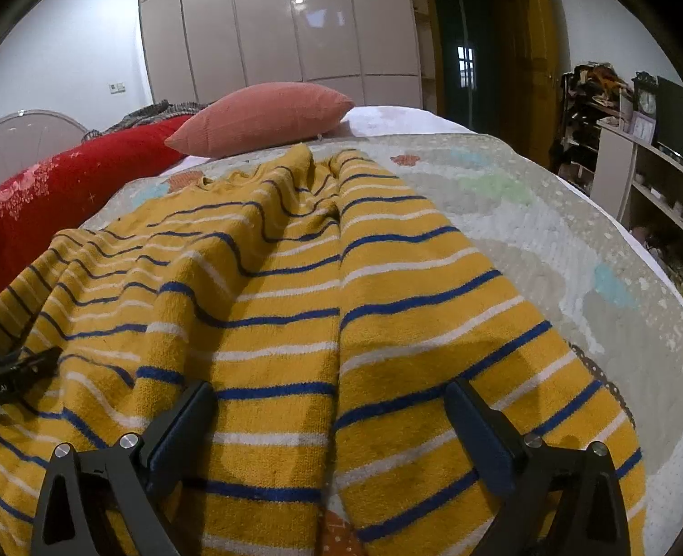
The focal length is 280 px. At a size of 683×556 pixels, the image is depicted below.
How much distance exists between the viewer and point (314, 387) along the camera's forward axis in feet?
0.34

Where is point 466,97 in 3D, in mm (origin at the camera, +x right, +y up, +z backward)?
(1385, 2014, -2375)

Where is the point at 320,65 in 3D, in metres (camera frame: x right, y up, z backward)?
(-0.132, 1.565, -1.598)

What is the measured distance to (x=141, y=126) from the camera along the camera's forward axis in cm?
64.1

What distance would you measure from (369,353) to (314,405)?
0.03 meters

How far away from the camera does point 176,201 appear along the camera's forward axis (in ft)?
1.08

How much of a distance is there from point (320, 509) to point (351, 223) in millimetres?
149

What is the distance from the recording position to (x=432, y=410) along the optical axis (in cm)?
9.3

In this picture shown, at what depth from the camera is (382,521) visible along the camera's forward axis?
2.44 inches

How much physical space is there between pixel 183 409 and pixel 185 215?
0.830 ft

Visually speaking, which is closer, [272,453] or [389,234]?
[272,453]

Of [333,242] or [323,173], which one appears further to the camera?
[323,173]

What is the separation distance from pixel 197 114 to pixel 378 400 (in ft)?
2.25

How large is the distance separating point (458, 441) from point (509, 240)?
0.530ft

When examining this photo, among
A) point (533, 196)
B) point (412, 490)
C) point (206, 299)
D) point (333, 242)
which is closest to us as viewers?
point (412, 490)

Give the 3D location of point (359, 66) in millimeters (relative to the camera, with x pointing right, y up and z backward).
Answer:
(151, 1554, -1601)

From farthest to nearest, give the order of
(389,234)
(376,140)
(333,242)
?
(376,140) → (333,242) → (389,234)

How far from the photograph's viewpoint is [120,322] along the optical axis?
14.6cm

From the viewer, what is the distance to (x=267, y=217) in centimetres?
19.5

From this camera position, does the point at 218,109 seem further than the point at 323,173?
Yes

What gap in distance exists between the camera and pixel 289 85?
503 mm

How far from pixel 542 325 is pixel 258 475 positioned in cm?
14.3

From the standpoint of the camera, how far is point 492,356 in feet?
0.35
